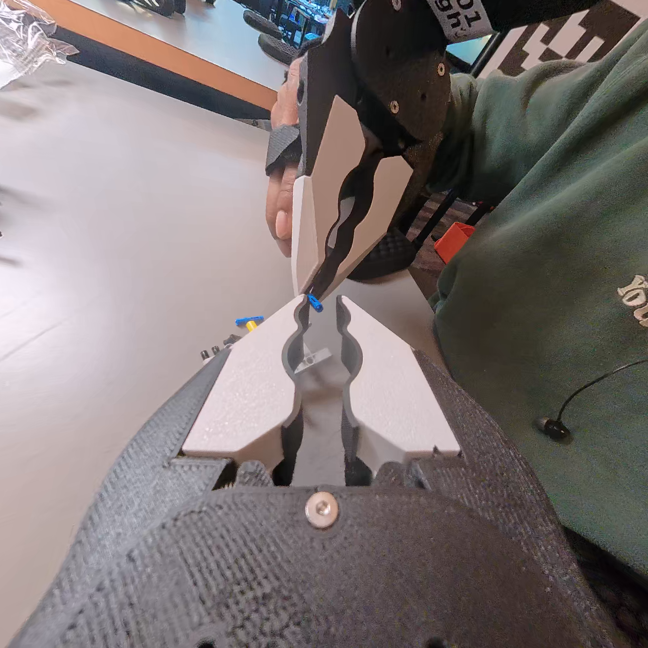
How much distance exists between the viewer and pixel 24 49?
294mm

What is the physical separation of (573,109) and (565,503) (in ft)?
1.141

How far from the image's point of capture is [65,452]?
14.0 cm

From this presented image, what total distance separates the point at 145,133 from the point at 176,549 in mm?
471

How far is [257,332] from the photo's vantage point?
10.4 centimetres

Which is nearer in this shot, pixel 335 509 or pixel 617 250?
pixel 335 509

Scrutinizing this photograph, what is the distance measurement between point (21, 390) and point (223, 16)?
44.23 inches

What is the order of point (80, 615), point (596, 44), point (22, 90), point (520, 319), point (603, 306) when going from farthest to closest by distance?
point (596, 44), point (22, 90), point (520, 319), point (603, 306), point (80, 615)

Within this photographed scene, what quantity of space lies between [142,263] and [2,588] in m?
0.200

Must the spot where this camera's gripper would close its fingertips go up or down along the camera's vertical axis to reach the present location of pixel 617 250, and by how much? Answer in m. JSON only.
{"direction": "up", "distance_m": 0.040}

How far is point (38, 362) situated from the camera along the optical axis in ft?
0.522

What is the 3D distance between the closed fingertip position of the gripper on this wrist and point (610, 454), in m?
0.232

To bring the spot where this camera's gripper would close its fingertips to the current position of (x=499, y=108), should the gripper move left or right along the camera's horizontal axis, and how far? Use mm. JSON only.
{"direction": "right", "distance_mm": 195}

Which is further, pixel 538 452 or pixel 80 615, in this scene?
pixel 538 452

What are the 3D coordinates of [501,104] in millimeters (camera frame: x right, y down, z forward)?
(195, -242, 300)

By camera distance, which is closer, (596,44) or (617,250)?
(617,250)

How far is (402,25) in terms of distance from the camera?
5.35 inches

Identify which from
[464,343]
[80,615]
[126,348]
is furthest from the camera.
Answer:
[464,343]

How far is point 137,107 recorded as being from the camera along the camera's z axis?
15.39 inches

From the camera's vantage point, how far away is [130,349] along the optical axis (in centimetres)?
18.4

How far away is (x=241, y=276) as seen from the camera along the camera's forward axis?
0.266 m

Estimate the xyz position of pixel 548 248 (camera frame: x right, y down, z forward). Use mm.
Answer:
(194, -65, 235)

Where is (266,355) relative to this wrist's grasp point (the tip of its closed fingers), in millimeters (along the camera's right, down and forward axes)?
(-20, 25, -60)

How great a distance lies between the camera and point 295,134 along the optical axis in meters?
0.143

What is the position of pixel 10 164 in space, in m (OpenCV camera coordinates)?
(-0.277, -0.141, 0.240)

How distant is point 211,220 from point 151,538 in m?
0.310

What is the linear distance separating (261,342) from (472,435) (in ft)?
0.231
